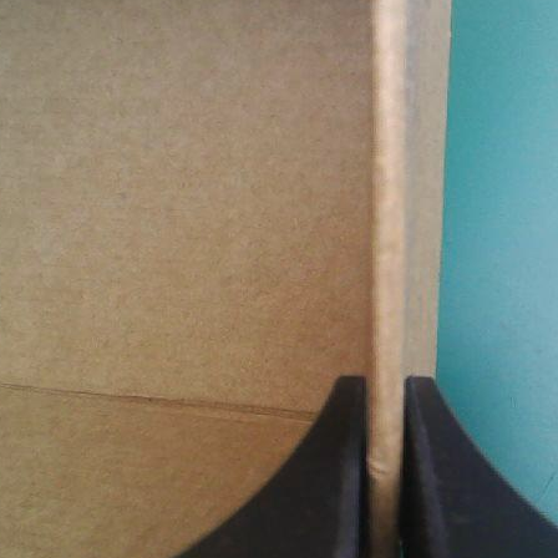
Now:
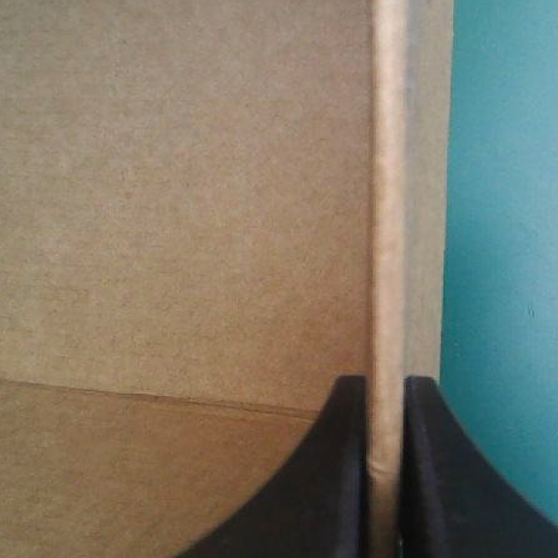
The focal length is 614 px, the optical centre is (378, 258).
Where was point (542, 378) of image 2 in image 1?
[522, 455]
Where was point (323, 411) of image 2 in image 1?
on the gripper
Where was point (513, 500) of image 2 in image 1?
on the gripper
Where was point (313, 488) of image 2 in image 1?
on the gripper
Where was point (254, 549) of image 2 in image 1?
on the gripper
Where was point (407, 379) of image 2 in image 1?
on the gripper
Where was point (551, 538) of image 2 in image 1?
on the gripper
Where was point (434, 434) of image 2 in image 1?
on the gripper
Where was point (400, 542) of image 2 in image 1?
on the gripper
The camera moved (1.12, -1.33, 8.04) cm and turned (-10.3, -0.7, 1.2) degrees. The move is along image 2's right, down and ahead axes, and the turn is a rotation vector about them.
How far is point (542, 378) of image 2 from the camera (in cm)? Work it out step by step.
Same point in image 1: (522, 455)
Lens distortion: small
Without the rotation = (522, 455) rotated by (10.3, 0.7, -1.2) degrees = (527, 336)
Shift in y = 336 − 378 = -42 px
Pixels from centre = 336 − 258 = 78 px
Depth = (focal length × move down − pixels from centre × move ahead) / shift = (614 × (-1.33) − 78 × 8.04) / (-42) = (-816.62 − 627.12) / (-42) = -1443.74 / (-42) = 34.4 cm
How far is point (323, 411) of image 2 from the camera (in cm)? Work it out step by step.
Same point in image 1: it moves with the camera, so can't triangulate
Depth ≈ 10.1 cm
